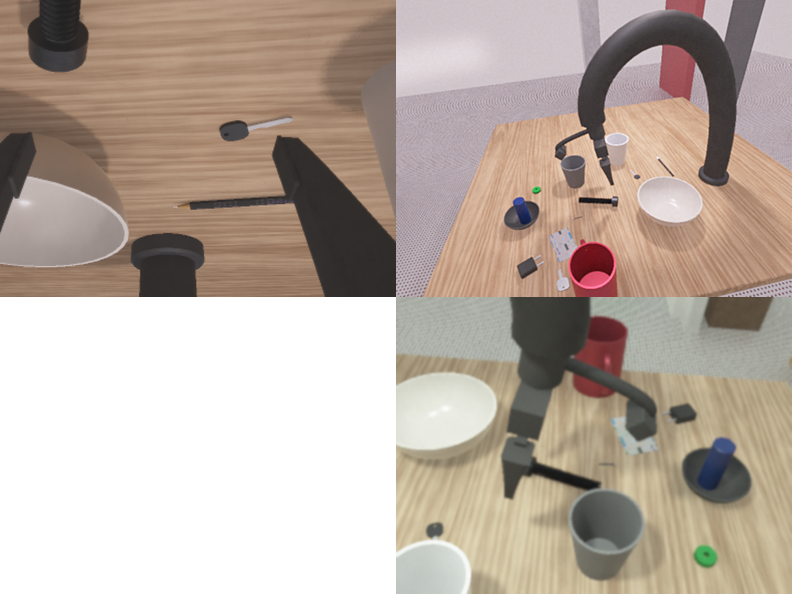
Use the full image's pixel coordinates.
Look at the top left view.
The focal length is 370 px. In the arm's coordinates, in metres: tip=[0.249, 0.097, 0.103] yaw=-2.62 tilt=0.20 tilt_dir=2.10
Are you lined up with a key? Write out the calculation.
Key: pixel (244, 129)
Where the gripper would land: (155, 19)
Error right in the image: about 0.067 m
Error up in the image: about -0.095 m
Image right, in the arm's axes = (cos(yaw), sin(yaw)) = (cos(-2.62), sin(-2.62)) = (-0.867, -0.498)
Image up, in the arm's axes = (-sin(yaw), cos(yaw)) = (0.498, -0.867)
Move = error right * image right + error up * image up = 0.067 * (-0.867, -0.498) + (-0.095) * (0.498, -0.867) = (-0.105, 0.049) m
New position = tip + move = (0.249, 0.097) + (-0.105, 0.049) = (0.144, 0.146) m
Distance to move = sqrt((-0.105)^2 + 0.049^2) = 0.116 m
Lined up (within 0.02 m)? 0.116 >= 0.02, so no
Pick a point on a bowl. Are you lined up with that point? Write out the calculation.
Bowl: pixel (40, 209)
Where the gripper would land: (155, 19)
Error right in the image: about -0.106 m
Error up in the image: about -0.202 m
Image right, in the arm's axes = (cos(yaw), sin(yaw)) = (cos(-2.62), sin(-2.62)) = (-0.867, -0.498)
Image up, in the arm's axes = (-sin(yaw), cos(yaw)) = (0.498, -0.867)
Move = error right * image right + error up * image up = -0.106 * (-0.867, -0.498) + (-0.202) * (0.498, -0.867) = (-0.009, 0.228) m
New position = tip + move = (0.249, 0.097) + (-0.009, 0.228) = (0.240, 0.325) m
Distance to move = sqrt((-0.009)^2 + 0.228^2) = 0.228 m
Lined up (within 0.02 m)? 0.228 >= 0.02, so no
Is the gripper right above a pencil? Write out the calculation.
Pencil: pixel (235, 202)
Where the gripper would land: (155, 19)
Error right in the image: about 0.079 m
Error up in the image: about -0.208 m
Image right, in the arm's axes = (cos(yaw), sin(yaw)) = (cos(-2.62), sin(-2.62)) = (-0.867, -0.498)
Image up, in the arm's axes = (-sin(yaw), cos(yaw)) = (0.498, -0.867)
Move = error right * image right + error up * image up = 0.079 * (-0.867, -0.498) + (-0.208) * (0.498, -0.867) = (-0.172, 0.141) m
New position = tip + move = (0.249, 0.097) + (-0.172, 0.141) = (0.077, 0.238) m
Distance to move = sqrt((-0.172)^2 + 0.141^2) = 0.222 m
Lined up (within 0.02 m)? 0.222 >= 0.02, so no
